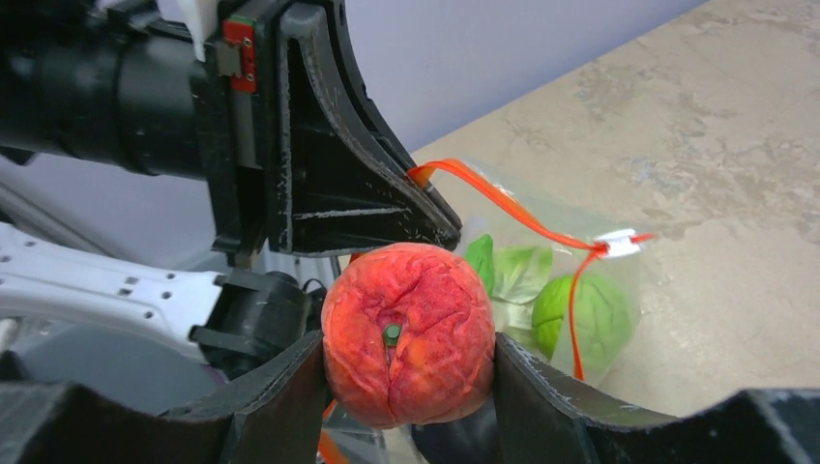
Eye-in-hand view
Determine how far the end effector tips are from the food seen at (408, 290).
3.0 cm
